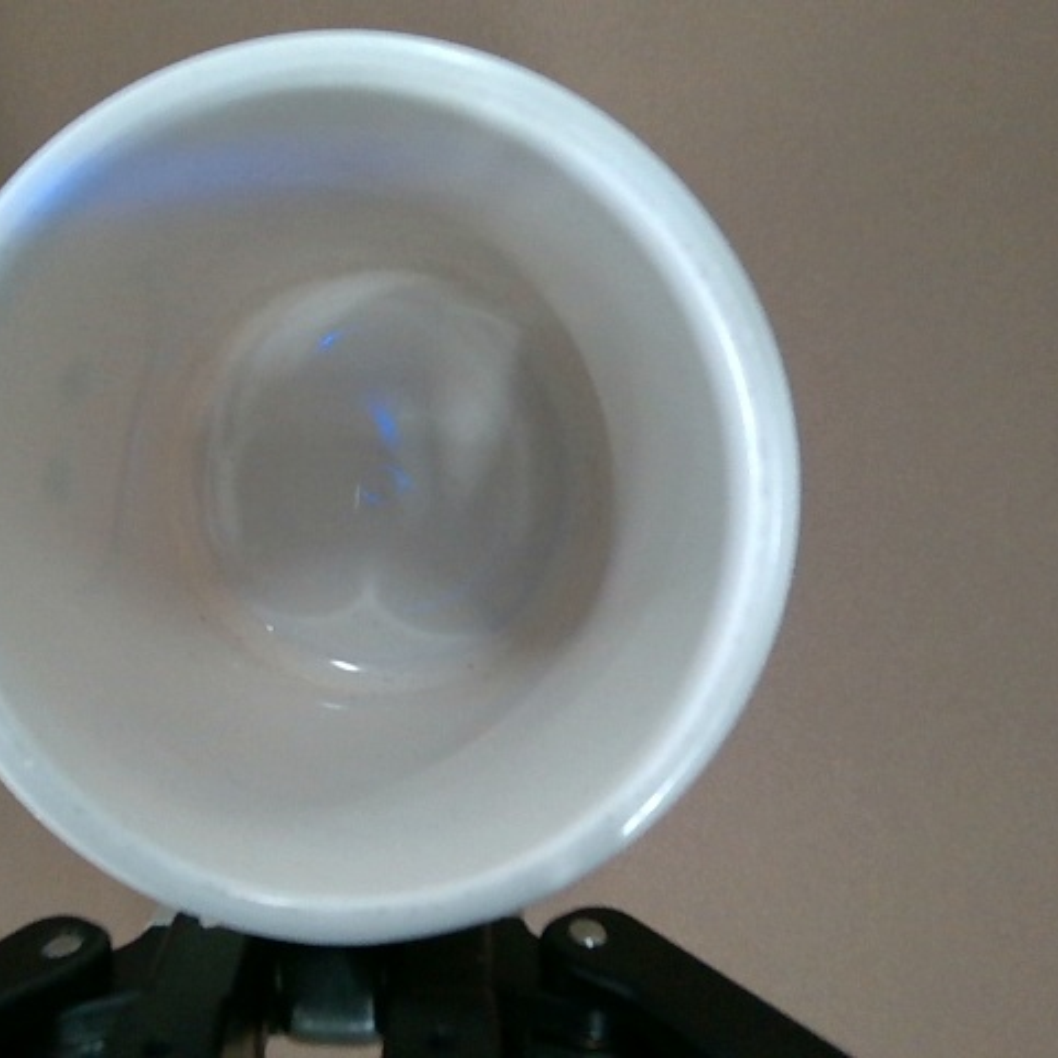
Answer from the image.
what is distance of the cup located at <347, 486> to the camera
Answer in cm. Approximately 16.9 cm.
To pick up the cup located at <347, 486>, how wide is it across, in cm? Just about 10.3 cm.
